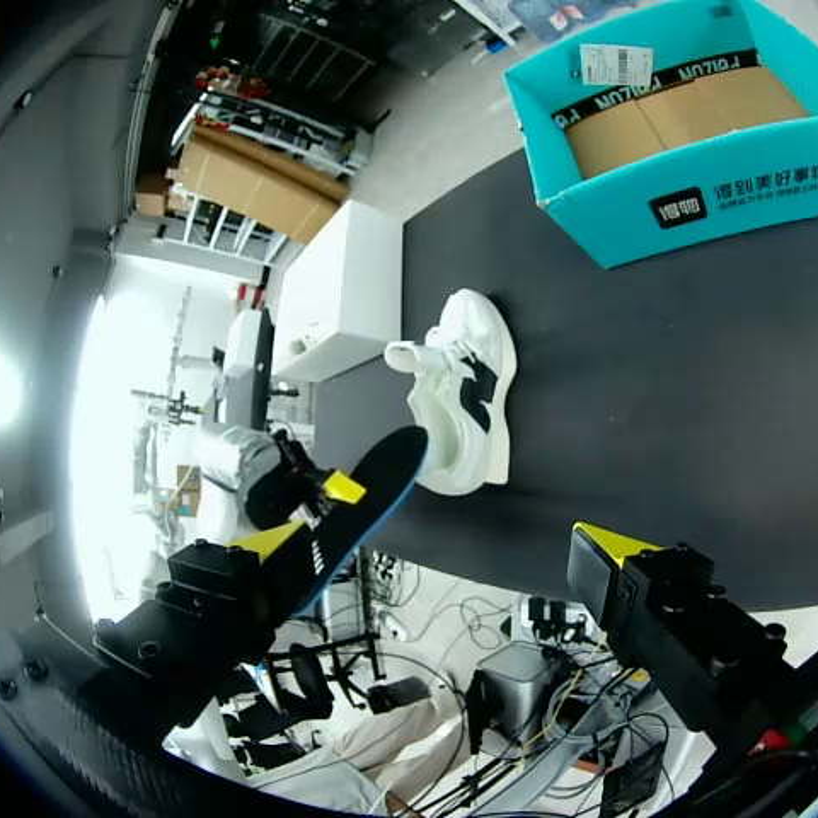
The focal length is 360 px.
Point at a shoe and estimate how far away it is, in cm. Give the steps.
Location: (466, 362)
Edges: (410, 406), (512, 378)
Apparent size = sqrt((512 - 410)^2 + (406 - 378)^2) = 106 px
Actual size ≈ 14.1 cm
Distance = focal length * actual size / apparent size = 360 * 14.1 / 106 = 47.9 cm
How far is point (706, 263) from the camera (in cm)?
30.3
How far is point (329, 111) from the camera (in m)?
2.740
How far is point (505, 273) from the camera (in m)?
0.520
